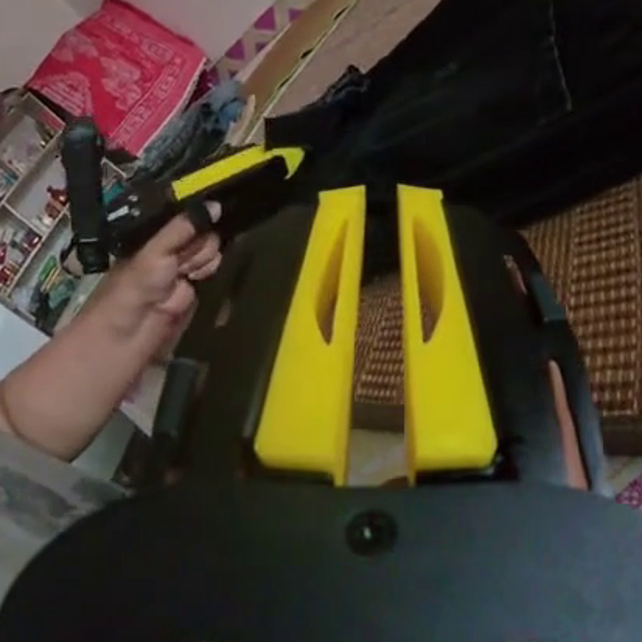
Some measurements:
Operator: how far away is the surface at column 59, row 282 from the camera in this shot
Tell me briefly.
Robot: It's about 296 cm away.
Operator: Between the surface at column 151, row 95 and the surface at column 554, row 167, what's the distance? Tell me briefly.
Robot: About 339 cm.
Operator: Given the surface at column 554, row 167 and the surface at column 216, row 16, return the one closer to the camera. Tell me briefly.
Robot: Pretty sure it's the surface at column 554, row 167.
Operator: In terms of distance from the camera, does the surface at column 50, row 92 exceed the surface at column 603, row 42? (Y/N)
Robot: Y
